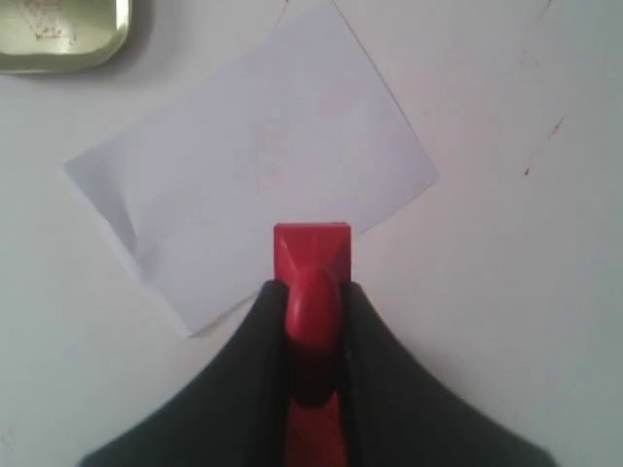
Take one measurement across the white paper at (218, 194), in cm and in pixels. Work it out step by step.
True size ≈ 15.5 cm
Opposite edges: (123, 255), (386, 90)
Size in the image = √((386 - 123)² + (255 - 90)²) = 310 px
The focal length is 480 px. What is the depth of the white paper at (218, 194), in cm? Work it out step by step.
Depth = focal length × true size / size in the image = 480 × 15.5 / 310 = 24.0 cm
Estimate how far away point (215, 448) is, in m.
0.06
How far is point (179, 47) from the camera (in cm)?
23.9
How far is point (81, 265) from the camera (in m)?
0.24
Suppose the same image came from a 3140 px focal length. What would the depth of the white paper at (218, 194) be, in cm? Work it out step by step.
Depth = focal length × true size / size in the image = 3140 × 15.5 / 310 = 157.0 cm
